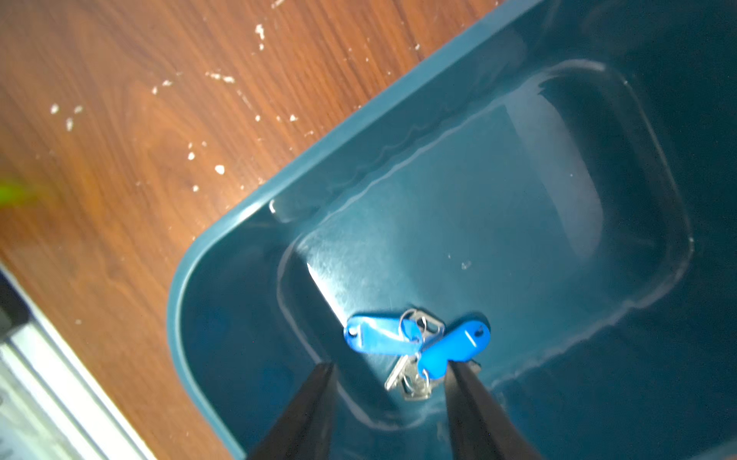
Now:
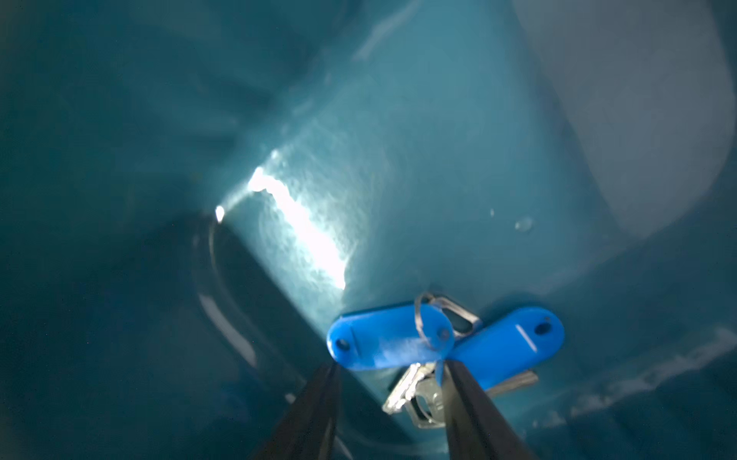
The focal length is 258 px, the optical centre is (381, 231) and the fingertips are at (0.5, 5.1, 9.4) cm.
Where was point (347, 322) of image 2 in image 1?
[357, 320]
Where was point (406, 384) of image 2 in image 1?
[399, 368]
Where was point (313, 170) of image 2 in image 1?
[353, 226]
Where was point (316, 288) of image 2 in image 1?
[345, 295]
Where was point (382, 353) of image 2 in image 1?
[376, 343]
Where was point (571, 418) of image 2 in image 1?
[494, 385]
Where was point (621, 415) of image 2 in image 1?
[523, 382]
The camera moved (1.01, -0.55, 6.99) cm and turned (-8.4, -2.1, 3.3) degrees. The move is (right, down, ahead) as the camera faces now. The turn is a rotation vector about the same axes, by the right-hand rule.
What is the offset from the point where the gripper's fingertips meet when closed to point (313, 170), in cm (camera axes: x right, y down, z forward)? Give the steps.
Match in image 1: (353, 226)
Lens distortion: small
Without the rotation = (353, 226) rotated by (8.4, 2.1, -3.3) degrees = (361, 189)
Shift in x = 361 - 313 = 48 px
Pixels from centre = 361 - 381 = -20 px
Depth = (focal length * move right - pixels from centre * move ahead) / shift = (258 * 1.01 - (-20) * 6.99) / 48 = (260.58 - (-139.8)) / 48 = 400.38 / 48 = 8.3 cm
Right of the camera = (x - centre x) * depth / focal length = (313 - 381) * 8.3 / 258 = -2.2 cm
Down from the camera = (y - centre y) * depth / focal length = (170 - 231) * 8.3 / 258 = -2.0 cm
From the fingertips = (right, down, depth) - fingertips = (-2.2, -2.0, 8.3) - (0.5, 5.1, 9.4) = (-2.7, -7.1, -1.1) cm
If I closed now, would that point be between the fingertips? no
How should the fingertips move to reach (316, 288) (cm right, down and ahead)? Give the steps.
Match in image 1: (345, 295)
Lens distortion: small
Without the rotation = (345, 295) rotated by (8.4, 2.1, -3.3) degrees = (358, 257)
Shift in x = 358 - 316 = 42 px
Pixels from centre = 358 - 381 = -23 px
Depth = (focal length * move right - pixels from centre * move ahead) / shift = (258 * 1.01 - (-23) * 6.99) / 42 = (260.58 - (-160.77)) / 42 = 421.35 / 42 = 10.0 cm
Right of the camera = (x - centre x) * depth / focal length = (316 - 381) * 10.0 / 258 = -2.5 cm
Down from the camera = (y - centre y) * depth / focal length = (288 - 231) * 10.0 / 258 = 2.2 cm
From the fingertips = (right, down, depth) - fingertips = (-2.5, 2.2, 10.0) - (0.5, 5.1, 9.4) = (-3.0, -2.9, 0.6) cm
If I closed now, would that point be between the fingertips? no
